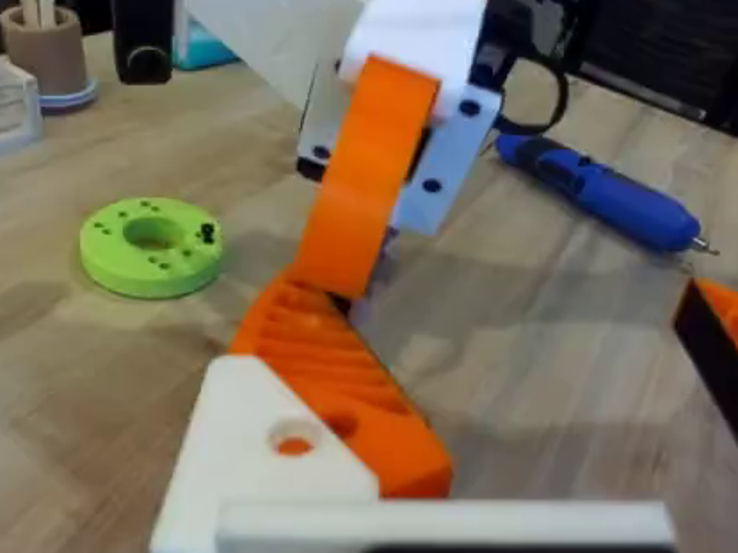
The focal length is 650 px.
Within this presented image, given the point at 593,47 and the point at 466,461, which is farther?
the point at 593,47

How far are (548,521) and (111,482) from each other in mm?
270

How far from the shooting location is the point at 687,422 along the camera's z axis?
406mm

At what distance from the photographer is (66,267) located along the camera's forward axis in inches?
15.92

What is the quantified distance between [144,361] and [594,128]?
0.62 metres

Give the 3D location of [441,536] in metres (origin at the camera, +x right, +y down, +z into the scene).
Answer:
(0.009, 0.031, 0.077)

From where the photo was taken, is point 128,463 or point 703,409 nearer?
point 128,463

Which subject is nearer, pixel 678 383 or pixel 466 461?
pixel 466 461

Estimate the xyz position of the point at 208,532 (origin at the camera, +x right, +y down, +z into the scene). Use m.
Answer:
(-0.021, 0.033, 0.085)

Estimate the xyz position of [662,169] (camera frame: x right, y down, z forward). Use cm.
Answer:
(32.9, -12.0, 72.4)

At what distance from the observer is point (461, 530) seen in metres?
0.08

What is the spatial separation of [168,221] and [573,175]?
0.36 metres

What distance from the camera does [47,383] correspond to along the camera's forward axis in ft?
1.10

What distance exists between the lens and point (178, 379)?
0.35 meters

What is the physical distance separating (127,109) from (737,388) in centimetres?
56.1

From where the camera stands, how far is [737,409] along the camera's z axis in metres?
0.13

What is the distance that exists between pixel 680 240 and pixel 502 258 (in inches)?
6.41

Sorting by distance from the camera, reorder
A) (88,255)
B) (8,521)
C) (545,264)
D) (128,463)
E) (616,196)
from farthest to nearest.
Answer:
(616,196)
(545,264)
(88,255)
(128,463)
(8,521)

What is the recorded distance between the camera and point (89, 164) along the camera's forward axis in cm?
49.9

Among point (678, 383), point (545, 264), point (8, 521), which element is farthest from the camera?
point (545, 264)

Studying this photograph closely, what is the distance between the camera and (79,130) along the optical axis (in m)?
0.54

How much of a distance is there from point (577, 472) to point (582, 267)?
21.3cm

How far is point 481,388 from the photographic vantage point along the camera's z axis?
393 millimetres
